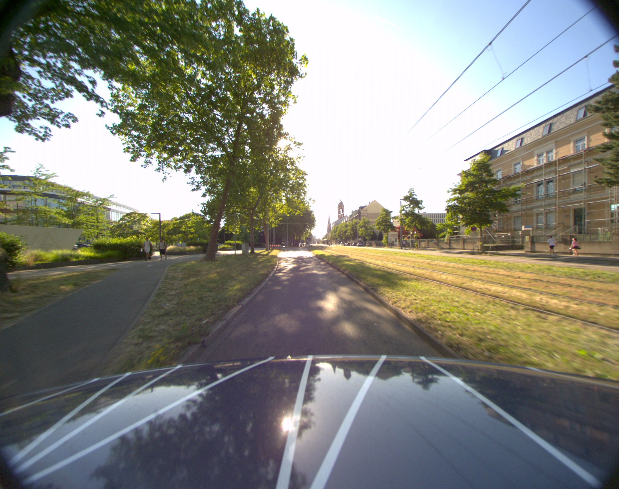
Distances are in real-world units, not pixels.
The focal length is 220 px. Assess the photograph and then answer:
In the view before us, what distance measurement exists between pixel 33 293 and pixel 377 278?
34.5 ft

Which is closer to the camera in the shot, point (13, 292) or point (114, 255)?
point (13, 292)

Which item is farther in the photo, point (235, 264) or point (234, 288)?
point (235, 264)

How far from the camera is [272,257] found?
23.1 meters

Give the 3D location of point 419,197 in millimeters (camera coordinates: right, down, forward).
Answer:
(19644, -8925, 39357)

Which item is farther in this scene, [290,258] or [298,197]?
[298,197]

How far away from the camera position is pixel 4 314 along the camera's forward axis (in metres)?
4.63

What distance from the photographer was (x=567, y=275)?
843cm

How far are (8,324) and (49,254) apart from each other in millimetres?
16659

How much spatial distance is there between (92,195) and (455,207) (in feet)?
195

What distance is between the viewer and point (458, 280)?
786 centimetres

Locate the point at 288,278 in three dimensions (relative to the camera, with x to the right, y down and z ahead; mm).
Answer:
(-1088, 1523, 10687)

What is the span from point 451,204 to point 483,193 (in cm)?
317

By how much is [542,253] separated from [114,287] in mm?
33621

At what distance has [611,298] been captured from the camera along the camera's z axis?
517 cm

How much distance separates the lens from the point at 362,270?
1086 cm

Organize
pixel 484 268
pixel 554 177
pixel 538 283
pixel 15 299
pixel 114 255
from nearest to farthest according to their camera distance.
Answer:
pixel 15 299
pixel 538 283
pixel 484 268
pixel 114 255
pixel 554 177

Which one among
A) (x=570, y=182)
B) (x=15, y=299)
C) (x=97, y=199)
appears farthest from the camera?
(x=97, y=199)

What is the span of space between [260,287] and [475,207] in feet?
88.1

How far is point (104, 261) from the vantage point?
14.7 meters

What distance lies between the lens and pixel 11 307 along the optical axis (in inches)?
193

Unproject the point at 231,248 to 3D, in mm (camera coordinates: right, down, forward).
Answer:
(-13989, 276, 38522)

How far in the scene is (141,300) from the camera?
590cm
